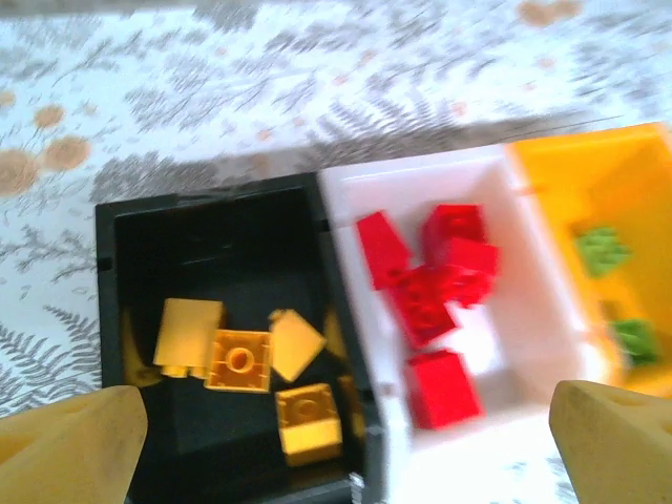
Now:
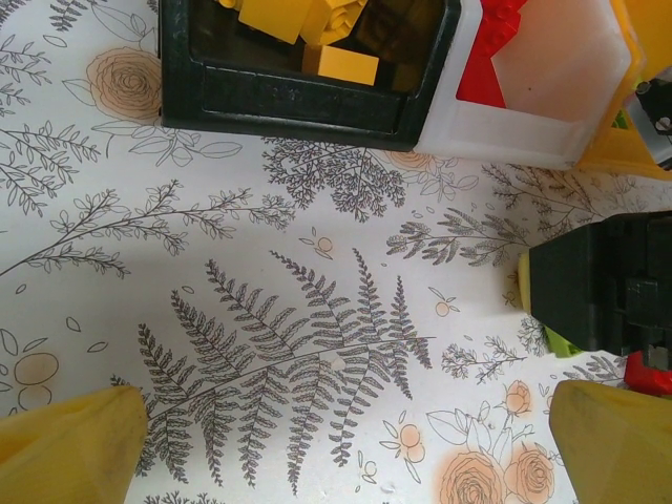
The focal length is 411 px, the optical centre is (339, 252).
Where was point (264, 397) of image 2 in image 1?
out of view
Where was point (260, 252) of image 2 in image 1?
out of view
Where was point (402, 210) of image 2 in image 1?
out of view
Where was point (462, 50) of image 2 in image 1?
[399, 444]
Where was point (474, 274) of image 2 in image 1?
out of view
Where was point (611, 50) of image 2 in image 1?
[580, 356]
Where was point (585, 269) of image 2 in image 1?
out of view
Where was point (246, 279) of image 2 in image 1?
out of view
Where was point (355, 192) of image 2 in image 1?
out of view
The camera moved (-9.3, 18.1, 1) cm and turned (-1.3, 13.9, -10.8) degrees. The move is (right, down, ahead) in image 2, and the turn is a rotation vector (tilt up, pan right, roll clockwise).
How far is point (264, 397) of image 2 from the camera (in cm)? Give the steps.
Match in image 1: out of view, so can't triangulate
Depth ≈ 17.2 cm
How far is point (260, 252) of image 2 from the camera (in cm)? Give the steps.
Match in image 1: out of view, so can't triangulate
Depth ≈ 19.0 cm
